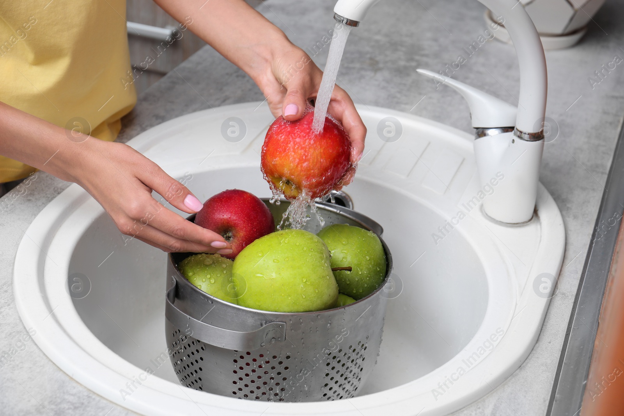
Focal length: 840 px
The green apple at pixel 286,273 lies at roughly 69.7 centimetres from the camera.
Between the spot at 61,58 and the colander handle at pixel 220,332, the distance is 38.9 centimetres.
The photo places the colander handle at pixel 220,332 at a depth of 67.1 centimetres.
The distance of the green apple at pixel 286,273 from the red apple at pixel 304,156 is about 12.0 centimetres.
